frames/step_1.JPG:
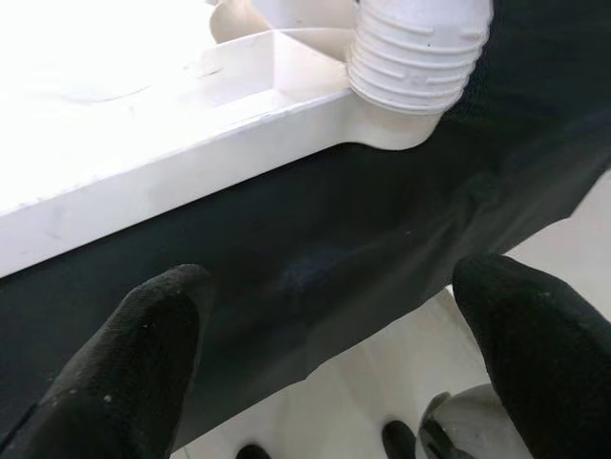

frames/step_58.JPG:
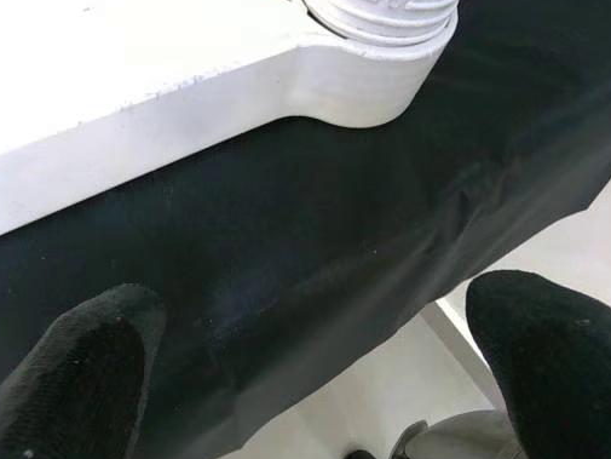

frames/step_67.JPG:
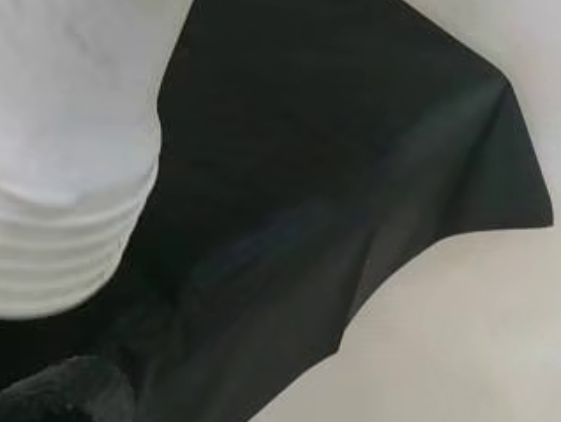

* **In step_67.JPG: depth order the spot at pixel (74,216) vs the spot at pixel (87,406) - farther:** the spot at pixel (74,216)
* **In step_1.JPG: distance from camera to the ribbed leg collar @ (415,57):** 0.160 m
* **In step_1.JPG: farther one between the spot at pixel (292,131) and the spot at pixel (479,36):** the spot at pixel (292,131)
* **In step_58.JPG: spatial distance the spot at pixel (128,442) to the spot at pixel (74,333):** 0.022 m
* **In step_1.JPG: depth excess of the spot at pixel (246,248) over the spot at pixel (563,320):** 0.116 m
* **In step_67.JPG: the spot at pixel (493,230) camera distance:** 0.567 m
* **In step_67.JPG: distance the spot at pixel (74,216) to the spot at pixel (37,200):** 0.010 m
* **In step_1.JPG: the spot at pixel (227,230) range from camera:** 0.185 m
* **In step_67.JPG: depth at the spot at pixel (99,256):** 0.198 m
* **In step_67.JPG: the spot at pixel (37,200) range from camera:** 0.176 m
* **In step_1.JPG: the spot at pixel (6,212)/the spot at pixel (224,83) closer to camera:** the spot at pixel (6,212)
